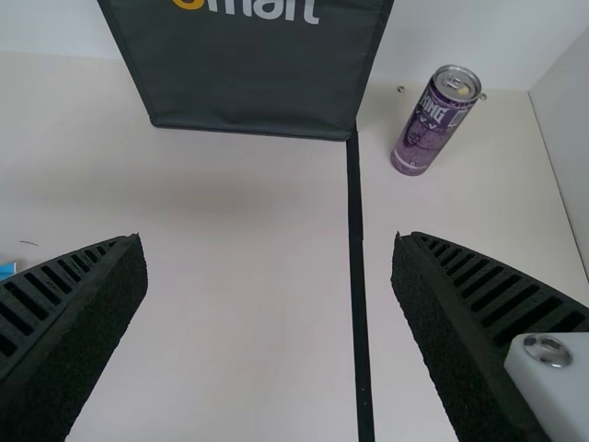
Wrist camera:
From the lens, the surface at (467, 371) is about 0.068 m away.
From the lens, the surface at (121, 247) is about 0.102 m away.
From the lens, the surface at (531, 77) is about 0.589 m away.
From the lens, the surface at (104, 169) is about 0.492 m away.
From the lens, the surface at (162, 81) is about 0.459 m away.
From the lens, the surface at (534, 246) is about 0.489 m away.
